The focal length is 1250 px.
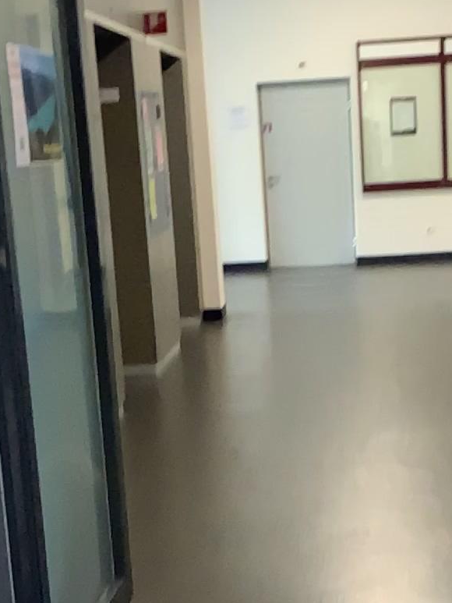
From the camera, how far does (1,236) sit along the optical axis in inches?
116

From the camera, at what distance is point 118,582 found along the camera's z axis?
4006 millimetres

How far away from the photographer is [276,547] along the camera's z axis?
173 inches

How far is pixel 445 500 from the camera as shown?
477 centimetres

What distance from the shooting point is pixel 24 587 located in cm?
305
